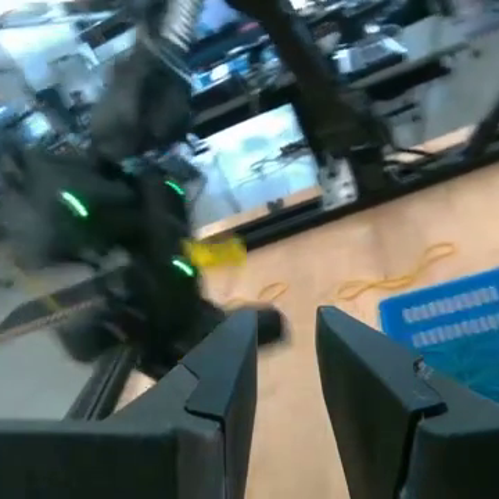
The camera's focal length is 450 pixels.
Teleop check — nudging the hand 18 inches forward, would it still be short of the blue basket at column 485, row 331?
no
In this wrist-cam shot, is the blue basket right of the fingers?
yes
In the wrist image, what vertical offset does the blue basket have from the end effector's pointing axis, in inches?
down by 5.2
